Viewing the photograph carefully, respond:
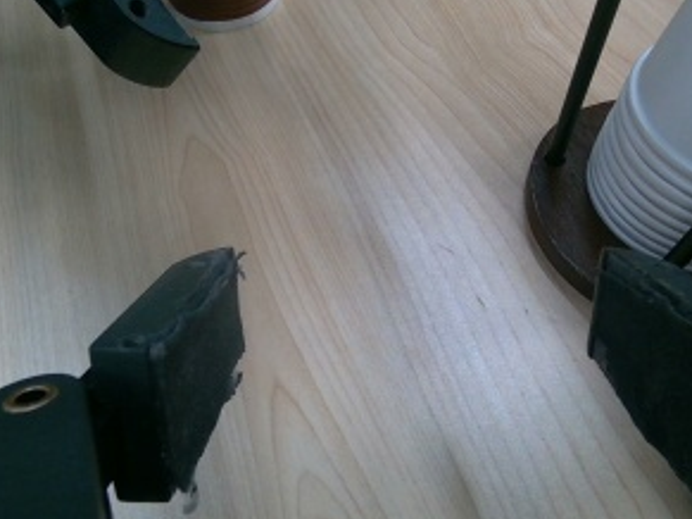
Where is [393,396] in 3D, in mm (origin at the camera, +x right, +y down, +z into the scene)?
(17, 47, 178)

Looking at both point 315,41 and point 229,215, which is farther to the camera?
point 315,41

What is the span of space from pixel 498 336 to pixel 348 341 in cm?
5.5

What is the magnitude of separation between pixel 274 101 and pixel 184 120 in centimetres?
4.4

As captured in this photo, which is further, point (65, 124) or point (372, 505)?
point (65, 124)

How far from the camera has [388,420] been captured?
6.86 inches

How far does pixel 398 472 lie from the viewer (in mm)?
166

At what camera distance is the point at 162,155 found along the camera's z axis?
241 millimetres

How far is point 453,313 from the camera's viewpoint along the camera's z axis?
192 millimetres

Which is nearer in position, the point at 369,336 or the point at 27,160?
the point at 369,336

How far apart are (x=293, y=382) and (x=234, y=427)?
2.4 cm

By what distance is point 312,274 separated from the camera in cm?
20.4

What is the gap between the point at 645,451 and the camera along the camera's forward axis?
0.533 feet

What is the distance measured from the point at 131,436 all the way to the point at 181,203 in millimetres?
170

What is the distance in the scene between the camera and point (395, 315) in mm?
193

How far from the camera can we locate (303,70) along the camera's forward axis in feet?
0.863

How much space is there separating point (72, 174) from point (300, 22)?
141 millimetres

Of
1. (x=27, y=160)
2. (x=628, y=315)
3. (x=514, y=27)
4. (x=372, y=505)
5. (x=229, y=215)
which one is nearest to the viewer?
(x=628, y=315)

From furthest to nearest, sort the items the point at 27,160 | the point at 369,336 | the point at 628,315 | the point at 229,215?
the point at 27,160, the point at 229,215, the point at 369,336, the point at 628,315

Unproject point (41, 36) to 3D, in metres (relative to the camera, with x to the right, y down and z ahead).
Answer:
(-0.168, -0.123, 0.291)

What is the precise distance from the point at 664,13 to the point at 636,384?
10.67 inches

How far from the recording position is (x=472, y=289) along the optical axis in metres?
0.196

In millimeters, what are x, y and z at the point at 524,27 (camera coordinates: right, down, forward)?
(95, -124, 268)
